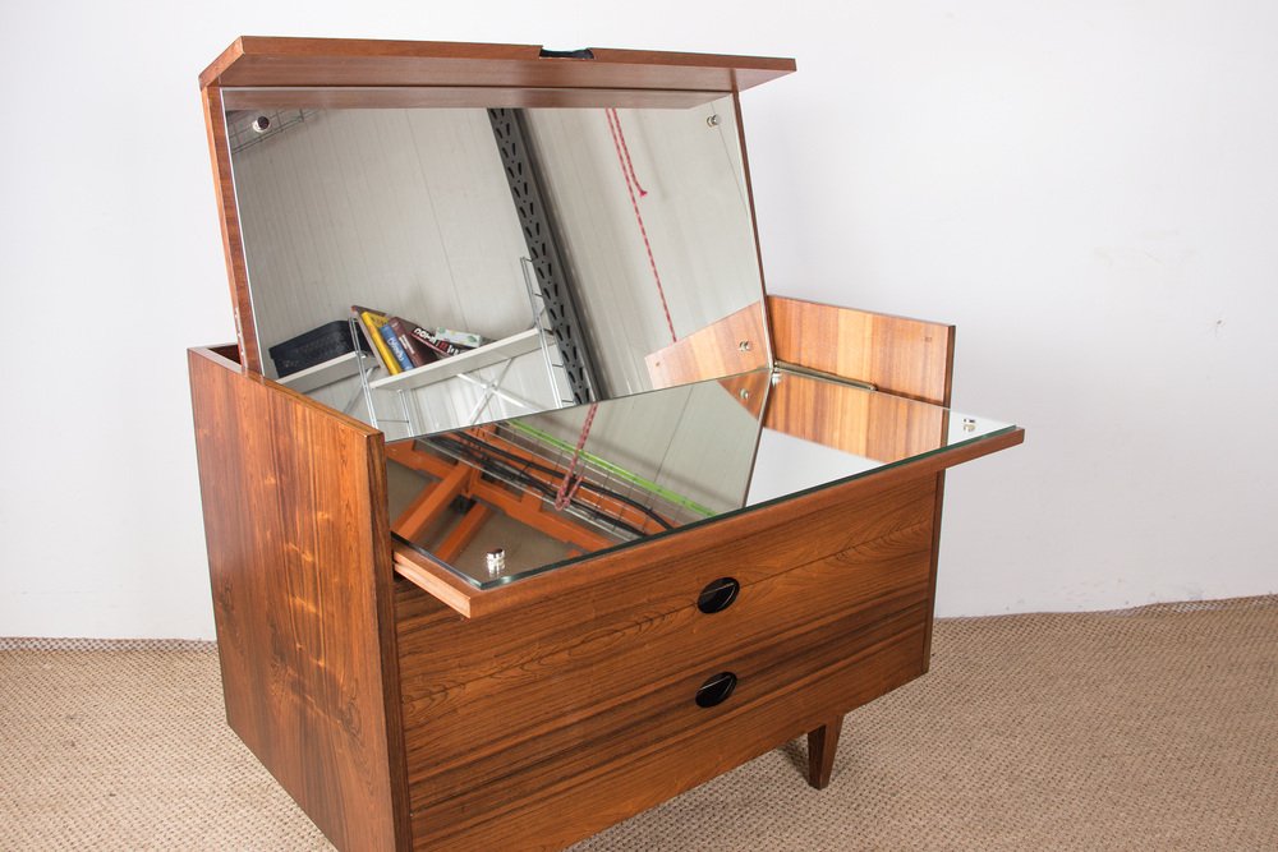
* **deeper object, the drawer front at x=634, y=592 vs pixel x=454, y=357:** pixel x=454, y=357
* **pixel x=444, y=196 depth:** 6.9ft
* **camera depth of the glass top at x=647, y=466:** 6.4ft
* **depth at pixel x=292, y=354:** 6.4ft
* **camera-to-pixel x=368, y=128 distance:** 6.7ft
